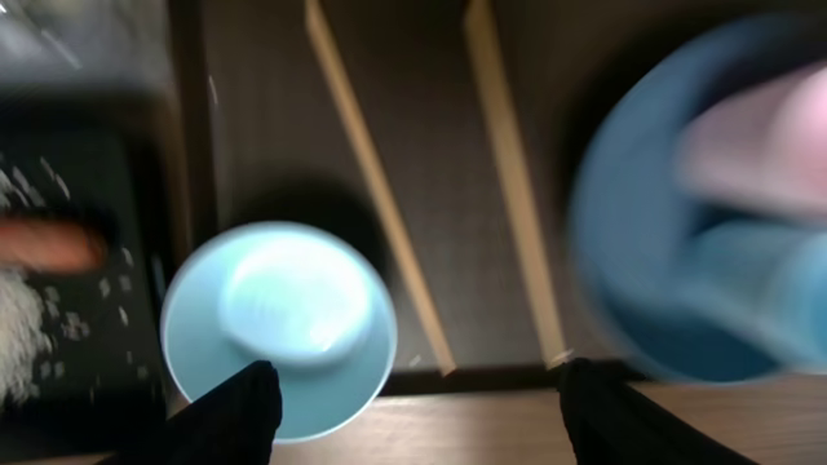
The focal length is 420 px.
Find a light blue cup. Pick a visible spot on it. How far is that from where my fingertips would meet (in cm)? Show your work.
Where the fingertips would meet: at (412, 381), depth ≈ 9.5 cm
Light blue cup: at (277, 296), depth ≈ 25.8 cm
Forward = object depth − fingertip depth = 25.8 − 9.5 = 16.3 cm
Right of the fingertips ≈ -8.5 cm
Down from the fingertips ≈ 0.5 cm
Straight-line distance = √(forward² + right² + down²) = √(16.3² + (-8.5)² + 0.5²) = 18.4 cm
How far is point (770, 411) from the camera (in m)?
0.312
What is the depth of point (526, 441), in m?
0.298
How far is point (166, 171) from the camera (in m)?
0.245
